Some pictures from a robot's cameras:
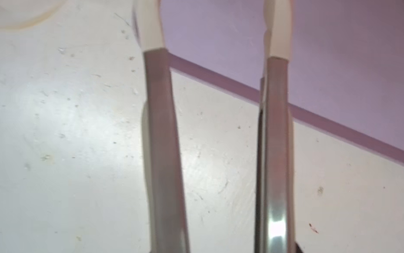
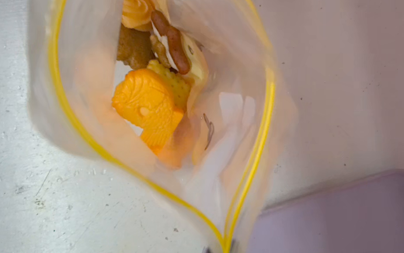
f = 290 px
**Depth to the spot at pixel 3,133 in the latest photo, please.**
25.6 cm

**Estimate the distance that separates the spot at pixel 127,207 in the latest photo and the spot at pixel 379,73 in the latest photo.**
26.7 cm

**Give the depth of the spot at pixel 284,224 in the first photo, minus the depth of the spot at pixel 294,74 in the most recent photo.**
-19.8 cm

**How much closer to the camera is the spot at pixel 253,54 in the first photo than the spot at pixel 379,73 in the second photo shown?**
4.6 cm

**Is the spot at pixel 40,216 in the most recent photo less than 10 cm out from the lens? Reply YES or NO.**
NO

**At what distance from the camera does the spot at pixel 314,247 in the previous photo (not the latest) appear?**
28.1 cm

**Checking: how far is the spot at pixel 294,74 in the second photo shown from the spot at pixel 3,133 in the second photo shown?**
25.4 cm

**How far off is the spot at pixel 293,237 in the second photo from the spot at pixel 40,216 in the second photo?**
21.2 cm

